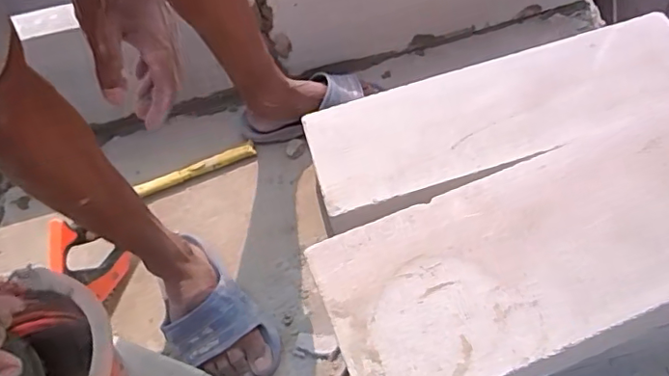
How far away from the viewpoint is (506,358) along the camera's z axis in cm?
44.9

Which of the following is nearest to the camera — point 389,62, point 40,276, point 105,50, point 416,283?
point 105,50

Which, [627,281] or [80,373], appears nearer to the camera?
[627,281]

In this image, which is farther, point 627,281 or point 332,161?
point 332,161

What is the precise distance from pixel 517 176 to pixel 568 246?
0.092m

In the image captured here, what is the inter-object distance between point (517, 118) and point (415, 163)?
0.161 m

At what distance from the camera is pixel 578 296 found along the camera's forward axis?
1.550 feet

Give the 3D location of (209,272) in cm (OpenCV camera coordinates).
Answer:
(-16.8, 11.7, 74.8)

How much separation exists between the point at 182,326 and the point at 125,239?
135mm

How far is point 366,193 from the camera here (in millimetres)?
727

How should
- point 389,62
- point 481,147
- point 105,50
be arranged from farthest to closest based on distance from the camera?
1. point 389,62
2. point 481,147
3. point 105,50

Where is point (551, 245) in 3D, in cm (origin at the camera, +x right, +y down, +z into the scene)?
(21.6, 5.7, 51.1)

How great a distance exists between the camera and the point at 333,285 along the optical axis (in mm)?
525

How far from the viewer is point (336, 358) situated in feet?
2.252

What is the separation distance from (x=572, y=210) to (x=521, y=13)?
0.599 m

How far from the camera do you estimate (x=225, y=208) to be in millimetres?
898

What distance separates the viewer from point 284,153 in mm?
918

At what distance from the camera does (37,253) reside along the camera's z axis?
92.9cm

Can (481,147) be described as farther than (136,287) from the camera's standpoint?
No

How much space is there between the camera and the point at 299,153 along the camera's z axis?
0.912 meters

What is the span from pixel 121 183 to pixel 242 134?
389mm

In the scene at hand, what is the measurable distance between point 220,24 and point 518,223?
49.7 cm

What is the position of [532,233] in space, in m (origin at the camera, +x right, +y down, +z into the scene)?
(0.200, 0.046, 0.521)
